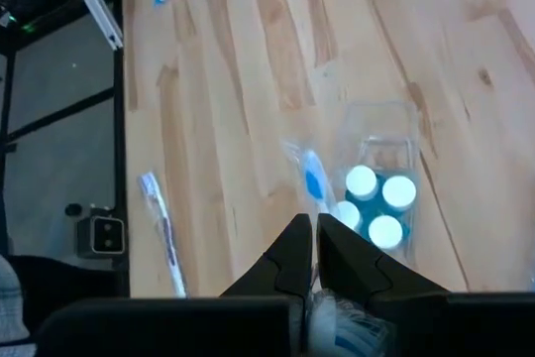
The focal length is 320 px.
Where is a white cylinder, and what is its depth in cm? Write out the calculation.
Location: (362, 182)
Edge pixels: (350, 170), (374, 195)
Span in the image = sqrt((374 - 350)^2 + (195 - 170)^2) = 35 px
Real span ≈ 2.5 cm
Distance = focal length * real span / span in the image = 320 * 2.5 / 35 = 22.9 cm
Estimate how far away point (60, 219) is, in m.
1.594
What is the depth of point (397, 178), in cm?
22.9
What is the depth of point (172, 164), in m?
0.419
